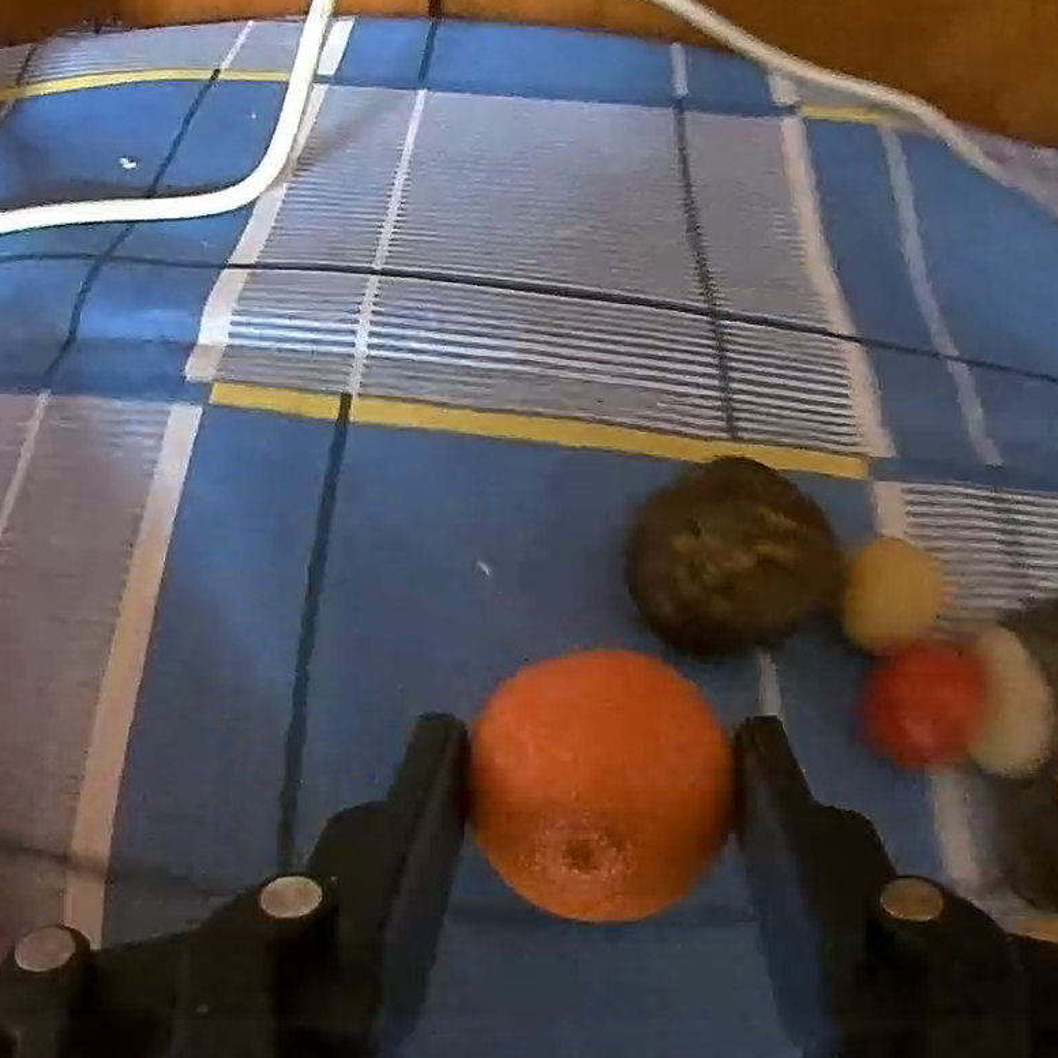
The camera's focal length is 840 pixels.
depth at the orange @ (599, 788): 9.5 centimetres
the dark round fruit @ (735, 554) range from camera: 16.1 centimetres
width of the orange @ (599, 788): 3.3 centimetres
